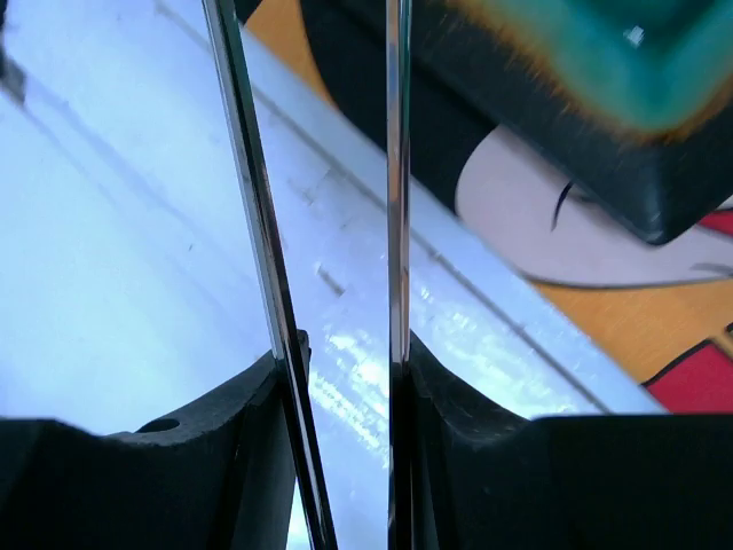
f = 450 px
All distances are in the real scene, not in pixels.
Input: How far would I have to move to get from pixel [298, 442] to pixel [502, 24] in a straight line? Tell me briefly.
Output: ~5.6 inches
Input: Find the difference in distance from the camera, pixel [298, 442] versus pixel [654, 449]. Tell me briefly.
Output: I'd say 2.8 inches.
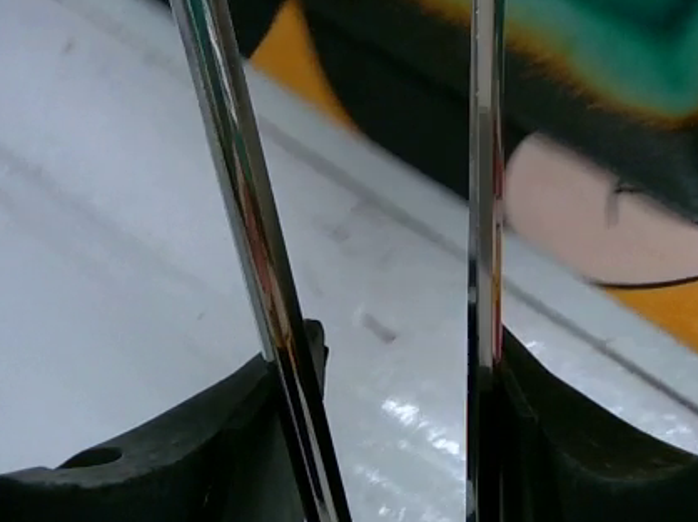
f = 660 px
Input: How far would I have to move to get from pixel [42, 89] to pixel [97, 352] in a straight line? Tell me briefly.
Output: ~5.6 inches
